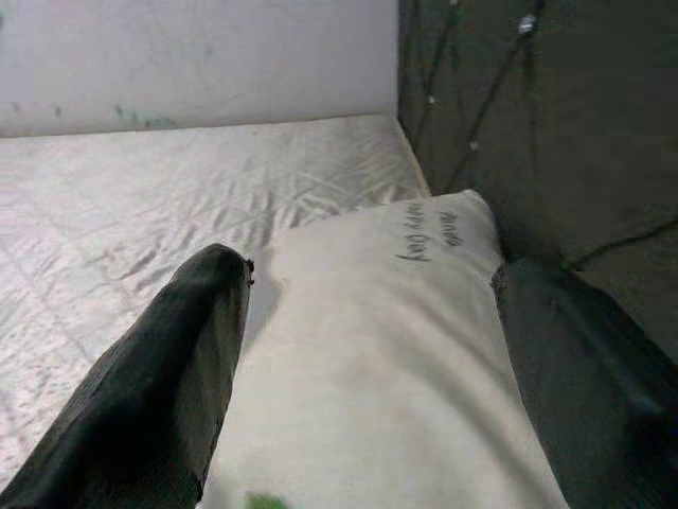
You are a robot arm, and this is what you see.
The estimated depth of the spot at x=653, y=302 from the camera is 28.4 centimeters.
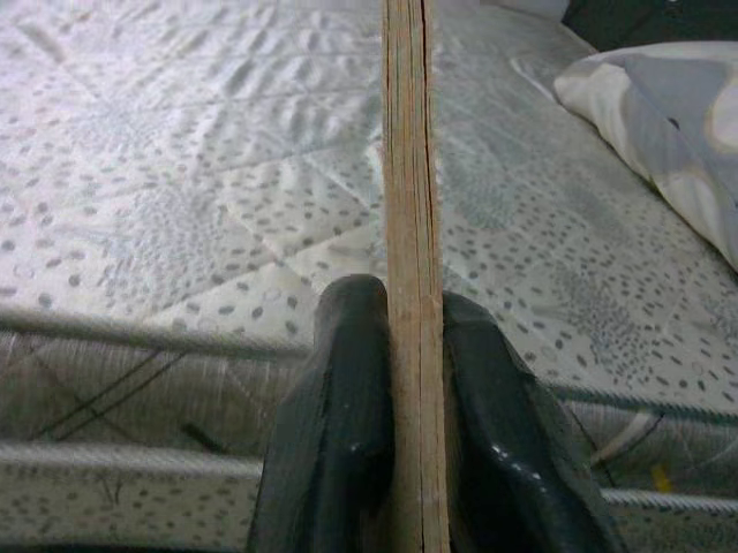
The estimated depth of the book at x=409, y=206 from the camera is 8.5 centimeters.
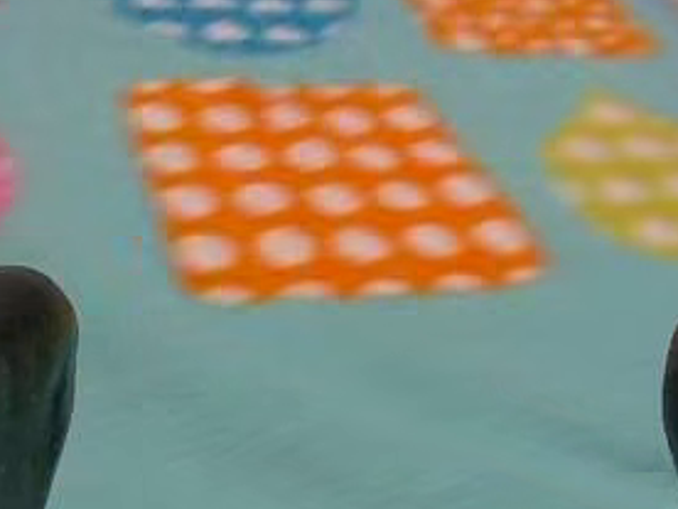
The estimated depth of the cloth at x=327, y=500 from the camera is 26.5 centimeters.
